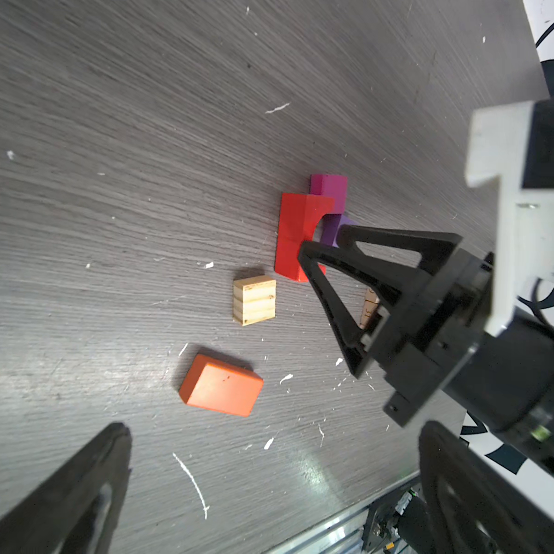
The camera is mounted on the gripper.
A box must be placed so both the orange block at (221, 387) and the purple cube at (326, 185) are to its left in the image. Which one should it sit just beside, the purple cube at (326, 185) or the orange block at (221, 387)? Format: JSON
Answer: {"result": "the purple cube"}
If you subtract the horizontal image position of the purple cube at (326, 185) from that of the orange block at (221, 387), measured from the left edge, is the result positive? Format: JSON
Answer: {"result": "no"}
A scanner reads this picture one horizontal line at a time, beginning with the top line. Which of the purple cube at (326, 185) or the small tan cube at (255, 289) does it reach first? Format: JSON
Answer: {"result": "the purple cube"}
